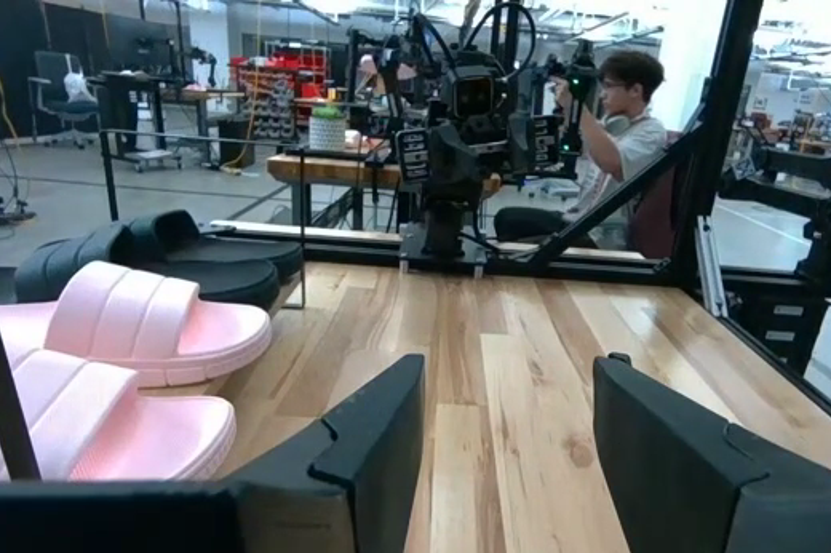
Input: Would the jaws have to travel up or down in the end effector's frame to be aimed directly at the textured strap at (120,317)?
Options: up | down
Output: down
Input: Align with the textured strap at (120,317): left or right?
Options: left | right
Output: left
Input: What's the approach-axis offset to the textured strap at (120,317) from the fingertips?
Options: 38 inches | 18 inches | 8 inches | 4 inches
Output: 8 inches
